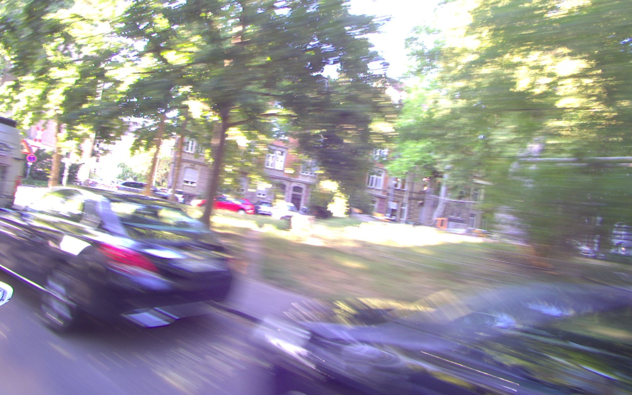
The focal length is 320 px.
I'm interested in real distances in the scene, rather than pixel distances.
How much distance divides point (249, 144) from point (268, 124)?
24.0 feet

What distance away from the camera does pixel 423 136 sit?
596cm

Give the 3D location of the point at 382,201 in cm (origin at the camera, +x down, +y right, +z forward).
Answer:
(-68, 897, 4438)

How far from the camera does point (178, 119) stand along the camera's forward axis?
1949 cm

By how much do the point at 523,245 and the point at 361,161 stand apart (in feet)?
14.1

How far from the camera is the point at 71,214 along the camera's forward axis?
375 cm

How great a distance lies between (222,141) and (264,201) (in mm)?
24675

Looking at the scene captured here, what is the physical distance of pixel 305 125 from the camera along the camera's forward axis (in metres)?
6.14

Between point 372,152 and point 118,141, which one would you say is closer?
point 372,152

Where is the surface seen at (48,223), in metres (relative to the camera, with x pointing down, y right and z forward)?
(0.19, -3.05, 3.68)

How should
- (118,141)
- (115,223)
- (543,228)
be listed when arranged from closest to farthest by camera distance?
(115,223) < (543,228) < (118,141)

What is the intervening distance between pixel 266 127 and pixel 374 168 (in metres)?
31.6

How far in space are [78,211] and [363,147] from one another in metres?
6.42

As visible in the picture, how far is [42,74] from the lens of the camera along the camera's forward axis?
357 inches

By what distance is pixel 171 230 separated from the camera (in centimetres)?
380

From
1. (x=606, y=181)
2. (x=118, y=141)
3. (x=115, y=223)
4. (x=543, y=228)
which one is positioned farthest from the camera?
(x=118, y=141)

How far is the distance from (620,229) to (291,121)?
686 cm

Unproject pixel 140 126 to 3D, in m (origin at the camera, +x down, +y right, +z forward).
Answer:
(-1.53, -3.53, 6.46)

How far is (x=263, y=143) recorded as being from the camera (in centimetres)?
1199

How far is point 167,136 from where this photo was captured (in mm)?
21865

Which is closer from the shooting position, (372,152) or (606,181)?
(606,181)

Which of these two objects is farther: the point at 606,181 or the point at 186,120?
the point at 186,120

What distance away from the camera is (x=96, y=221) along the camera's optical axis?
10.8 feet
